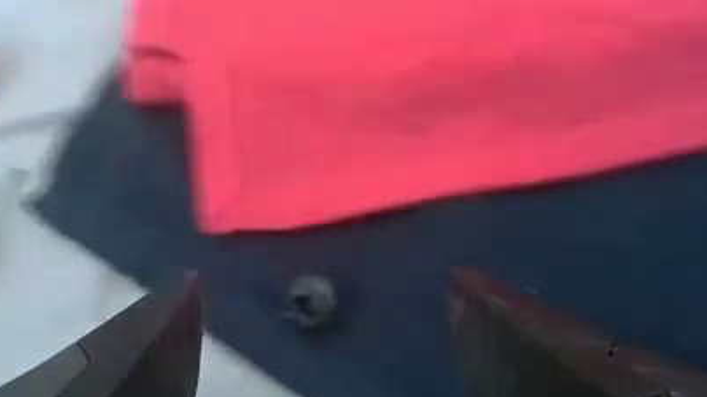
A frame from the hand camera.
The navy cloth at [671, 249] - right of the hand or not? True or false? true
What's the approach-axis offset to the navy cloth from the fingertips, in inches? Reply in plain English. 1.2 inches.
